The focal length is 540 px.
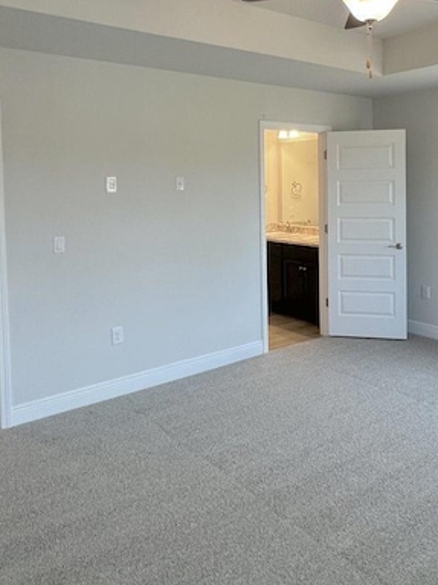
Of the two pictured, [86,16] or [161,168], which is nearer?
[86,16]

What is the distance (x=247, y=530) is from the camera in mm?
2660

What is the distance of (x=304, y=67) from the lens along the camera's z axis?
398 centimetres

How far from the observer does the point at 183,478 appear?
3132 millimetres

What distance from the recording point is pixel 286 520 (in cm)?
270

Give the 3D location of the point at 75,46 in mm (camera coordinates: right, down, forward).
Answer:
(-921, -1606, 3437)

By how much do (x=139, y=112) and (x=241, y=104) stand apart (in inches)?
37.9

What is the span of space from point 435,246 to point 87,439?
11.4 ft

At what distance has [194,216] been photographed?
449cm

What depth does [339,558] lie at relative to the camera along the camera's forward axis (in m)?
2.43

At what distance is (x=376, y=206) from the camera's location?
201 inches

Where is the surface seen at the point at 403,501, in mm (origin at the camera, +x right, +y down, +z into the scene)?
(916, 988, 2759)

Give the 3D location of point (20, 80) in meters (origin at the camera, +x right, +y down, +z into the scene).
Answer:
(-1.29, -1.42, 3.59)

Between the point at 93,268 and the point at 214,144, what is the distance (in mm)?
1400

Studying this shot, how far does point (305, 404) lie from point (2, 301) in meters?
2.13

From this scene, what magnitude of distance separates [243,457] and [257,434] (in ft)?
0.90

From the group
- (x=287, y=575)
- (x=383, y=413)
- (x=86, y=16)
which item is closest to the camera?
(x=287, y=575)

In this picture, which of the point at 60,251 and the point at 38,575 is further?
the point at 60,251

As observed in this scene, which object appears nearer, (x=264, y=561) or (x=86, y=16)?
(x=264, y=561)

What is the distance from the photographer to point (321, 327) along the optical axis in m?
5.63

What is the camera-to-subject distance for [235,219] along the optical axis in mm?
4717

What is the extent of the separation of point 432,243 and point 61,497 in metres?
3.82

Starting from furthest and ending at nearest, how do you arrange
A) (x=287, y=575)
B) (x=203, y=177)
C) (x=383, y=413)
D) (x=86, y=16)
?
(x=203, y=177) > (x=383, y=413) > (x=86, y=16) > (x=287, y=575)
